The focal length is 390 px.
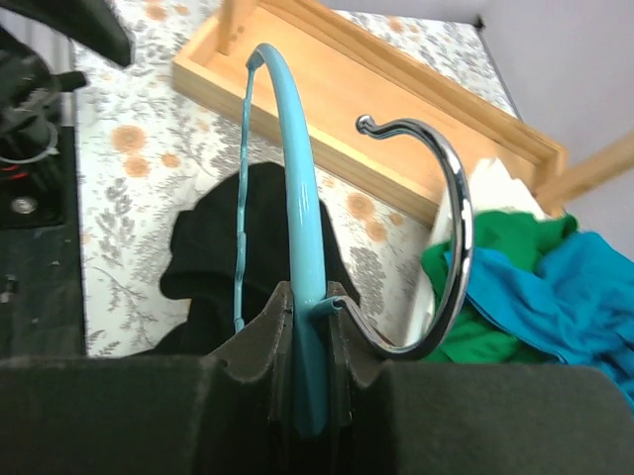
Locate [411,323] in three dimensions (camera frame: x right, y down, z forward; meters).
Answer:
(0.092, 0.079, 0.378)

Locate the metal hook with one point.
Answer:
(458, 237)

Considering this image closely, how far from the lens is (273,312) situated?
0.359ft

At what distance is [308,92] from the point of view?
57.6 cm

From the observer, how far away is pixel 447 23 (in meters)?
0.760

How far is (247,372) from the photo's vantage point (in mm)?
68

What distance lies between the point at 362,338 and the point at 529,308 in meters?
0.304

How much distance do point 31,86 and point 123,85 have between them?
0.169 meters

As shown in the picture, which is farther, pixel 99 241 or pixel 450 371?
pixel 99 241

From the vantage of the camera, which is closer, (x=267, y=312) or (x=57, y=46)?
(x=267, y=312)

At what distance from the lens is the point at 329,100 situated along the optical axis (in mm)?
582

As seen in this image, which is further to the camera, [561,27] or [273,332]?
[561,27]

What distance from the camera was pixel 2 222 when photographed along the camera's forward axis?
1.292 feet

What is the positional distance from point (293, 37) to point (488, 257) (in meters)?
0.469

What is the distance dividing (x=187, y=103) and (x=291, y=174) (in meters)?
0.435

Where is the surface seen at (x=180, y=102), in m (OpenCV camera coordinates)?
(-0.181, -0.185, 0.512)

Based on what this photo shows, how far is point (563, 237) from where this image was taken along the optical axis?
432 mm

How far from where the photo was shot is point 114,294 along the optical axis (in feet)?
1.322
